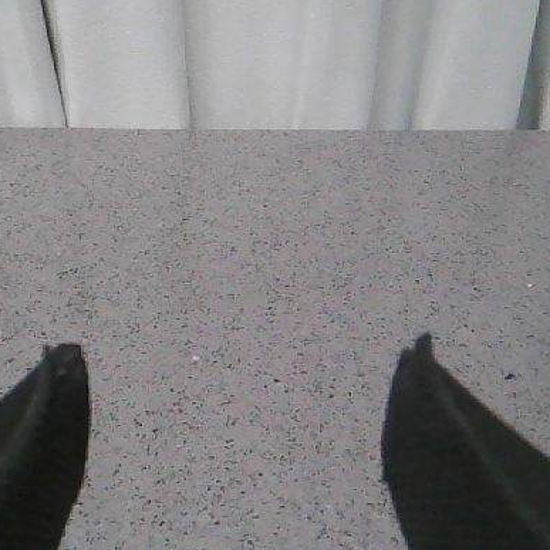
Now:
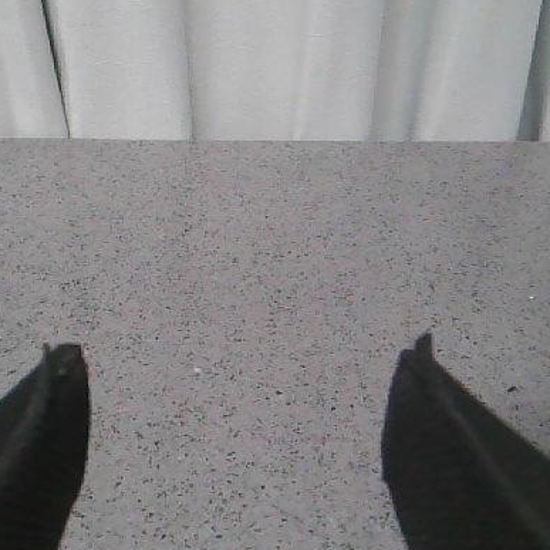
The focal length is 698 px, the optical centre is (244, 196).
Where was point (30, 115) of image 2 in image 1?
[28, 105]
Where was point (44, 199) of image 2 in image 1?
[42, 189]
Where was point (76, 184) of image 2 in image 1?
[73, 173]
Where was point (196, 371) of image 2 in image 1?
[194, 359]
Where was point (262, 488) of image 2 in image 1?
[259, 475]
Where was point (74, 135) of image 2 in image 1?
[72, 124]
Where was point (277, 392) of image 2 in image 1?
[275, 380]
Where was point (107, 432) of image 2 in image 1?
[105, 420]
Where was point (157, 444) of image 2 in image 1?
[155, 431]
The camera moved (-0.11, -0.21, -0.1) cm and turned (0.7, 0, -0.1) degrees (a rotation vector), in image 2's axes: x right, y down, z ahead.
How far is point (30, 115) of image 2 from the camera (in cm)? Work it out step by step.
Same point in image 1: (28, 105)
Lens distortion: small
With the camera's turn undone = (28, 105) rotated by (-0.7, 0, 0.1) degrees = (28, 113)
Disparity in x = 28 - 30 = -2 px, too small to triangulate
Estimated depth ≈ 58.9 cm
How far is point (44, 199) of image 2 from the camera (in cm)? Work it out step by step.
Same point in image 1: (42, 189)
Lens distortion: small
With the camera's turn undone = (42, 189) rotated by (-0.7, 0, 0.1) degrees = (42, 197)
Disparity in x = 42 - 44 = -2 px, too small to triangulate
Estimated depth ≈ 53.0 cm
